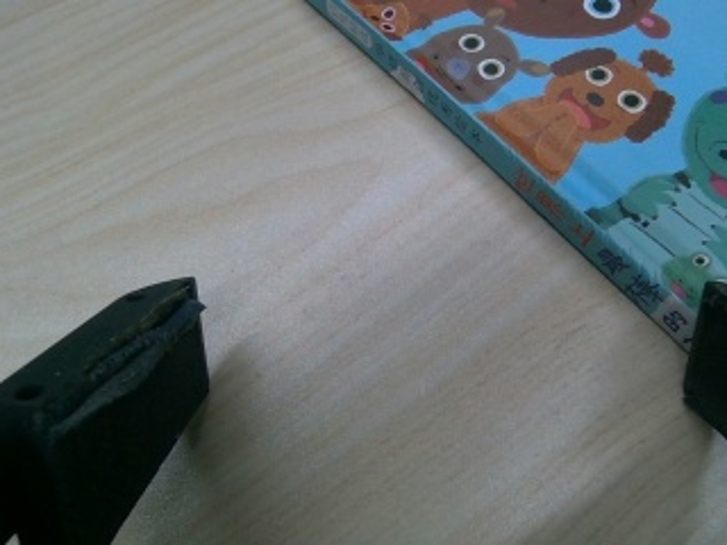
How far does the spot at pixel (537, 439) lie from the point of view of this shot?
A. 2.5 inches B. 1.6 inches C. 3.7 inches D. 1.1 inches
C
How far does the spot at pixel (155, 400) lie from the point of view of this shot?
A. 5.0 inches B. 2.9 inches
B
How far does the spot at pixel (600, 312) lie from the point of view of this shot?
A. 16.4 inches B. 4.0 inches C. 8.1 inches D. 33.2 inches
B
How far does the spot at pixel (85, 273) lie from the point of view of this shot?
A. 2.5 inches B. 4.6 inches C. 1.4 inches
B
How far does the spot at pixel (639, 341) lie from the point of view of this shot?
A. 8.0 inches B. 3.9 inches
B
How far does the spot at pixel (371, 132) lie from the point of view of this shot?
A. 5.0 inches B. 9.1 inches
A
